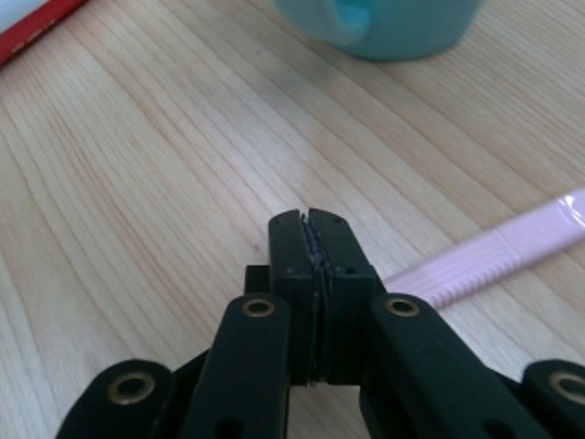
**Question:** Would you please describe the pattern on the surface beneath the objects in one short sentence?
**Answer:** The surface has a pale wood-grain pattern of fine, streaky lines.

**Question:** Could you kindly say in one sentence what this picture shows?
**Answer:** The picture shows a black gripper with its jaws closed above a light wooden surface, with a teal mug, a shiny pale purple long object and part of a red and white item around it.

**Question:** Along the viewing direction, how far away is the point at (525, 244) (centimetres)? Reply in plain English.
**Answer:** Seen from the camera, the point at (525, 244) lies at a depth of 11.3 cm.

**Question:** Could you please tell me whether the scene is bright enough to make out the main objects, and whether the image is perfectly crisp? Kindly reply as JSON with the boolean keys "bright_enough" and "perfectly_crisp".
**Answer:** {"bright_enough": true, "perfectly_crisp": false}

